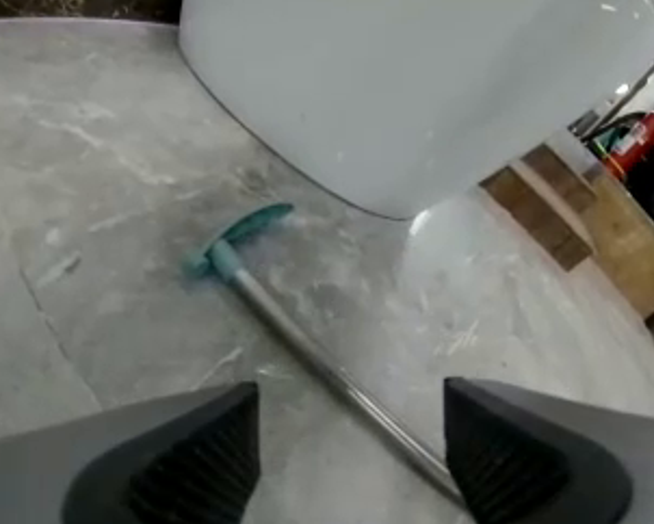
(1) How much distance lies between pixel 273,462 and pixel 494,245, point to point? (Unit: cm) Round it. Number only.
Solution: 57
(2) Check if pixel 152,237 is closer to camera than pixel 273,462. Yes or no?
Solution: no
(3) Depth to pixel 271,245, please. (Unit: cm) Round it. Number only.
Solution: 30
